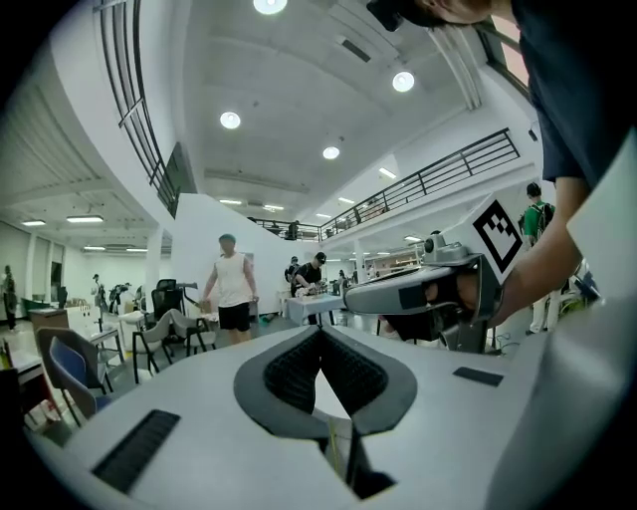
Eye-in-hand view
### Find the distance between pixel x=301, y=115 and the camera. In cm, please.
About 398 cm from the camera.

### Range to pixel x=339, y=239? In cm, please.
Close to 667 cm.

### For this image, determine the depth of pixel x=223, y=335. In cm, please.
Close to 266 cm.

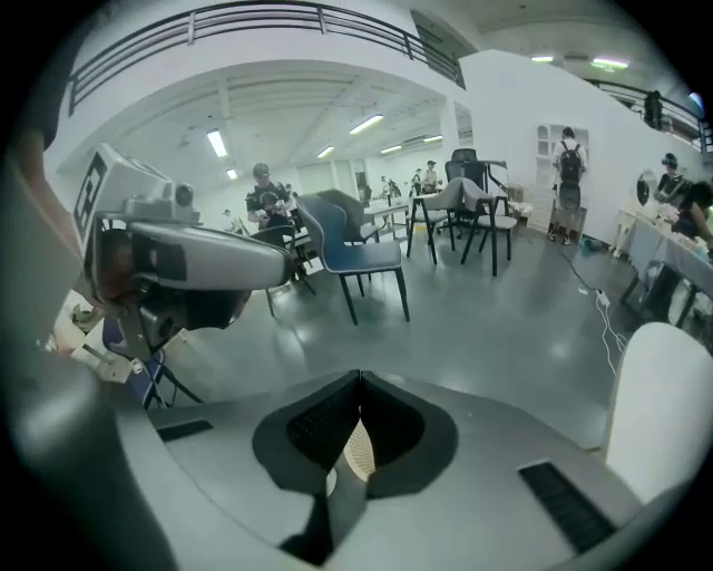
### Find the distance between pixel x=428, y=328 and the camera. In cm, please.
About 101 cm from the camera.

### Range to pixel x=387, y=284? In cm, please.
Close to 151 cm.

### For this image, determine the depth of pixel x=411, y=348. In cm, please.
Close to 91 cm.

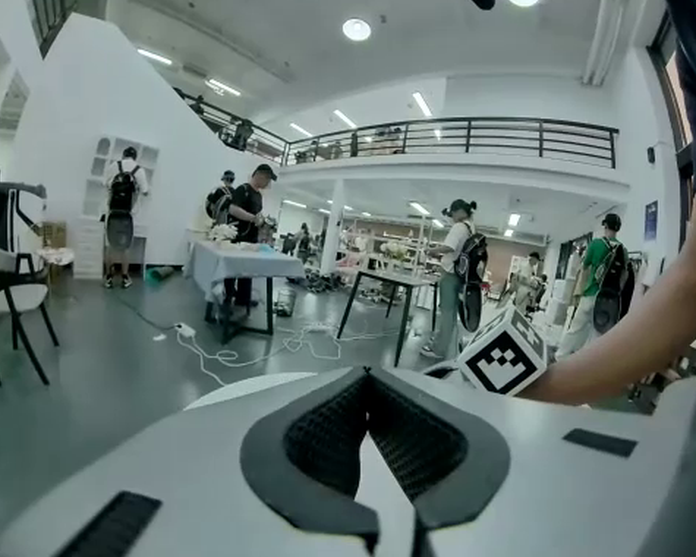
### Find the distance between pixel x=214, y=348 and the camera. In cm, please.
About 168 cm from the camera.

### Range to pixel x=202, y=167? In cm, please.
Close to 343 cm.

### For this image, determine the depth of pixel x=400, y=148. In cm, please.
Close to 452 cm.

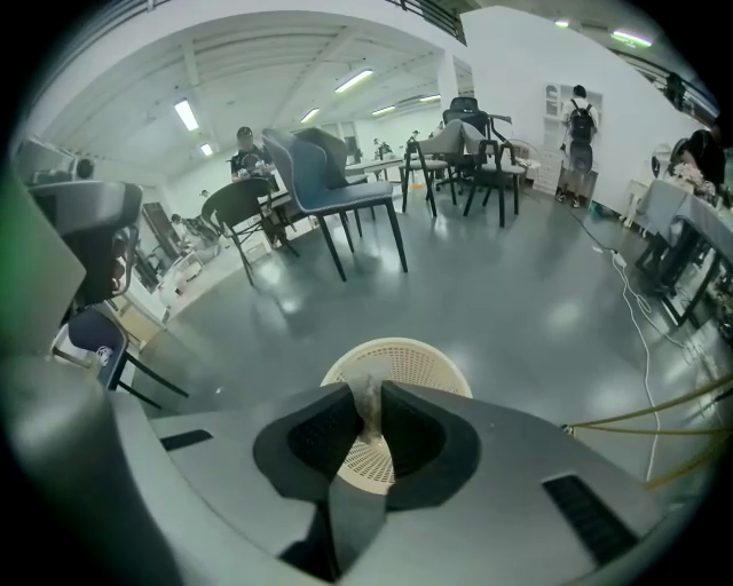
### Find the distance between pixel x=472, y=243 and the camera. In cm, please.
About 106 cm from the camera.

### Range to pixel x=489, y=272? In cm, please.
Close to 83 cm.

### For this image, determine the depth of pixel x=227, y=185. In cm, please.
Close to 77 cm.

